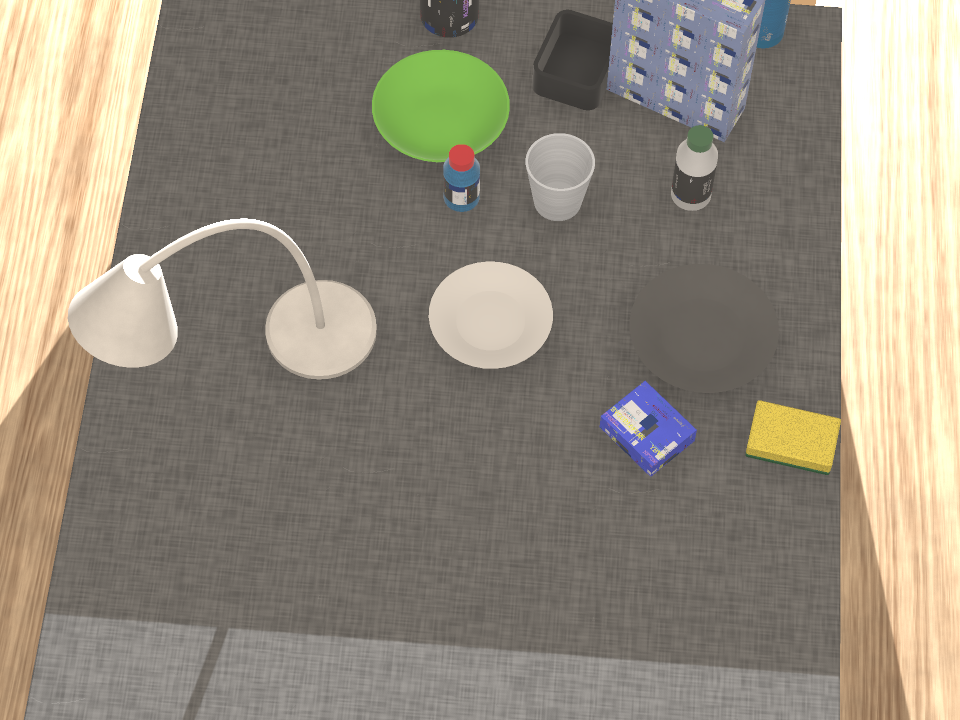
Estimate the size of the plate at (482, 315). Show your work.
Real size: about 14.3 cm
Endpoints: (429, 315), (552, 315)
Size in pixels = 552 - 429 = 123 px
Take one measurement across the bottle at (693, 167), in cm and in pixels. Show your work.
Real size: about 4.7 cm
Endpoints: (675, 164), (715, 171)
Size in pixels = sqrt((715 - 675)^2 + (171 - 164)^2) = 41 px
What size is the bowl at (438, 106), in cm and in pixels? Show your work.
Real size: about 16.8 cm
Endpoints: (372, 106), (509, 106)
Size in pixels = 509 - 372 = 137 px
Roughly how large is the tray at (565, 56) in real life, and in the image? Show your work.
Real size: about 9.0 cm
Endpoints: (540, 48), (607, 69)
Size in pixels = sqrt((607 - 540)^2 + (69 - 48)^2) = 70 px
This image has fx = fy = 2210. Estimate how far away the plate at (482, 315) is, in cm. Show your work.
Depth = focal length * real size / size in pixels = 2210 * 14.3 / 123 = 256.9 cm
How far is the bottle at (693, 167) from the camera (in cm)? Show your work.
Depth = focal length * real size / size in pixels = 2210 * 4.7 / 41 = 253.3 cm
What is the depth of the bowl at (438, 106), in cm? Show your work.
Depth = focal length * real size / size in pixels = 2210 * 16.8 / 137 = 271.0 cm
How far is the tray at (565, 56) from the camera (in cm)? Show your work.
Depth = focal length * real size / size in pixels = 2210 * 9.0 / 70 = 284.1 cm
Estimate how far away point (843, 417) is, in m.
3.25
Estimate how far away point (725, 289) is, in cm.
259.5
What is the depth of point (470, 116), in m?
2.72
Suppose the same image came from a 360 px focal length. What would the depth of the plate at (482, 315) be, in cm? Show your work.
Depth = focal length * real size / size in pixels = 360 * 14.3 / 123 = 41.9 cm
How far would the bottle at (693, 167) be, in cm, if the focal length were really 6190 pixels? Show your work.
Depth = focal length * real size / size in pixels = 6190 * 4.7 / 41 = 709.6 cm
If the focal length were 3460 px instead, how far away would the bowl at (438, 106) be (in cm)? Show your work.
Depth = focal length * real size / size in pixels = 3460 * 16.8 / 137 = 424.3 cm
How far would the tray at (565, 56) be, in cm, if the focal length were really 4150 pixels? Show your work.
Depth = focal length * real size / size in pixels = 4150 * 9.0 / 70 = 533.6 cm
